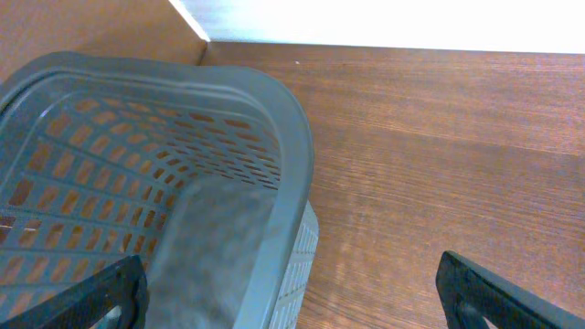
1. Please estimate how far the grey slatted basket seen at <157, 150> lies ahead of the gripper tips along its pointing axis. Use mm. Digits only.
293
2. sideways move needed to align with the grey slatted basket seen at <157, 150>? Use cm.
left by 18.3
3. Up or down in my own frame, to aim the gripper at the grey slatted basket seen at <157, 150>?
down
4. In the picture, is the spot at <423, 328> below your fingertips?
yes
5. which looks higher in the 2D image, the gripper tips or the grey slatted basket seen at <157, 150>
the grey slatted basket seen at <157, 150>
